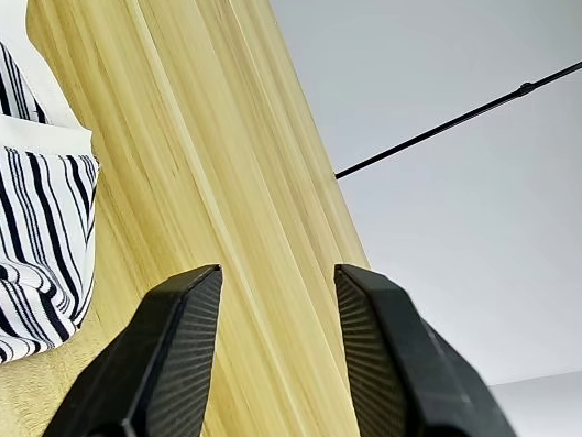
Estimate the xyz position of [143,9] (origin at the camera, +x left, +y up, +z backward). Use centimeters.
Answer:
(13.9, 19.6, -33.5)

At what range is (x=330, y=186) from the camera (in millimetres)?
725

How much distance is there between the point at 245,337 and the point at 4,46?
0.239 m

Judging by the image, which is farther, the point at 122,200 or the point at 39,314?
the point at 122,200

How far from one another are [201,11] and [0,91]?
34.7 cm

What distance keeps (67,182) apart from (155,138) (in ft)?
0.341

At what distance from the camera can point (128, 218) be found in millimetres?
217

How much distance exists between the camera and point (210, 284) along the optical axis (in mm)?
90

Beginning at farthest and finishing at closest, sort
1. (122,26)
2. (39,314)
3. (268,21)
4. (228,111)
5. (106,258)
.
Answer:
(268,21) > (228,111) > (122,26) > (106,258) > (39,314)

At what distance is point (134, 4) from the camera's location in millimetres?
324

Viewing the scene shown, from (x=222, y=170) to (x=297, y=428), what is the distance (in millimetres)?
257

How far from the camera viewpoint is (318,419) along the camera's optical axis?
0.317m

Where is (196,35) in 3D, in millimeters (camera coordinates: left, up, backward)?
(111, 213, -415)

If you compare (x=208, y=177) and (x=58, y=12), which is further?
(x=208, y=177)

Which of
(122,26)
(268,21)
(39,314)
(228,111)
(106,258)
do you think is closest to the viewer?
(39,314)

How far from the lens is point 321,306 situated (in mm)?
434

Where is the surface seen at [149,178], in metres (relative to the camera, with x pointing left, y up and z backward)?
(0.105, 0.029, -0.250)

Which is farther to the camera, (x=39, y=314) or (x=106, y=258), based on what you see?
(x=106, y=258)

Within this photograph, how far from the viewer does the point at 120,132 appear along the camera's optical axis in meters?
0.244

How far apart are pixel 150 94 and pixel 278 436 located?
0.997 feet

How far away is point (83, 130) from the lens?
199mm

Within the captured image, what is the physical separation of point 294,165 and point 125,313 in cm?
40.1

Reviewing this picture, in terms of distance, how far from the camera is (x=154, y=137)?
0.899 feet
